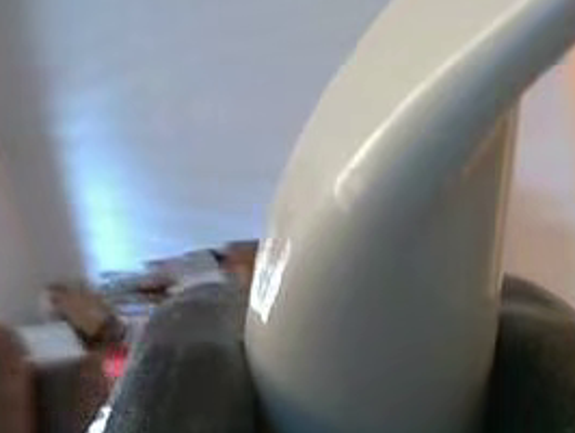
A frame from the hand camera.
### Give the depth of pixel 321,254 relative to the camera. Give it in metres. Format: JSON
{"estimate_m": 0.066}

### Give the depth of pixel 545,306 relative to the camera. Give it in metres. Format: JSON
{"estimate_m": 0.078}

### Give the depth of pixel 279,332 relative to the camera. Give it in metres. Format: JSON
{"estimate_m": 0.069}

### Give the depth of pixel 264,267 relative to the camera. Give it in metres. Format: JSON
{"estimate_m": 0.072}

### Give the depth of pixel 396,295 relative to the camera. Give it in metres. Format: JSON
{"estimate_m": 0.065}

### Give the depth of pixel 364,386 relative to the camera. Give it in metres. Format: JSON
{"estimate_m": 0.068}

